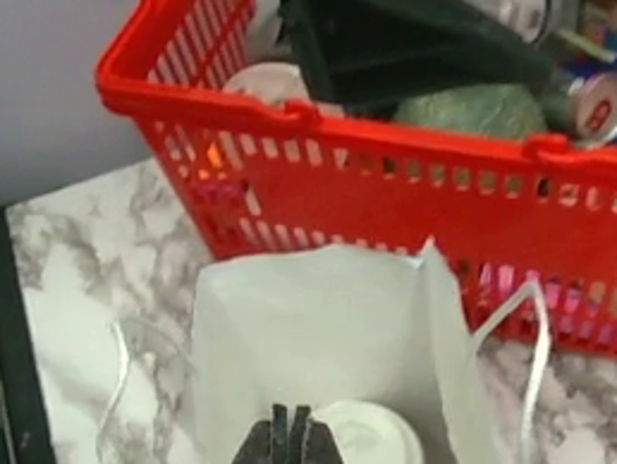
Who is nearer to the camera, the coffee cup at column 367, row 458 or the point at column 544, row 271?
the coffee cup at column 367, row 458
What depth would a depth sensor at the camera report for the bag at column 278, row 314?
about 488 mm
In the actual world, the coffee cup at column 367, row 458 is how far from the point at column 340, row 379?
about 49 mm
